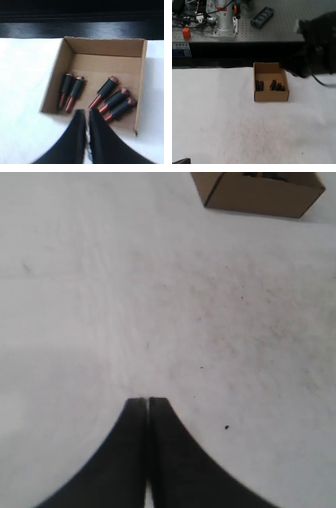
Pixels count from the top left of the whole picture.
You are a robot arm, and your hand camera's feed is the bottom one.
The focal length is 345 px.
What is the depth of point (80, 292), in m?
0.303
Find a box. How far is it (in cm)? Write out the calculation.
Position in the image: (259, 193)
Edges: (199, 195), (320, 195)
Size in the image = 320 - 199 = 121 px
True size ~ 15.8 cm
Distance from the camera = focal length * true size / size in the image = 345 * 15.8 / 121 = 45.0 cm
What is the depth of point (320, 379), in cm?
33.9
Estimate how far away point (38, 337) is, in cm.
26.9
